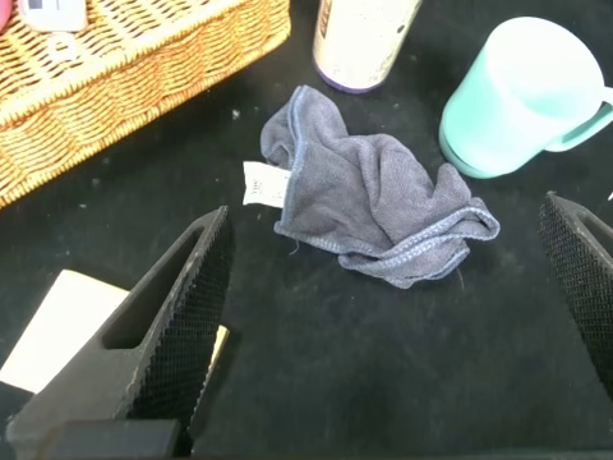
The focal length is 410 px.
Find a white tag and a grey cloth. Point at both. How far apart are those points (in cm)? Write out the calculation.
White tag: pixel (266, 178), depth ≈ 24.1 cm
Grey cloth: pixel (368, 211), depth ≈ 25.4 cm
Offset across the image ≈ 6.3 cm
Depth offset = 25.4 - 24.1 = 1.3 cm
Straight-line distance = √(offset across the image² + depth offset²) = √(6.3² + 1.3²) = 6.4 cm
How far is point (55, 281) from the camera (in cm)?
22.3
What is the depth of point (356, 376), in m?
0.256
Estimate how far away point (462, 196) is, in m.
0.245
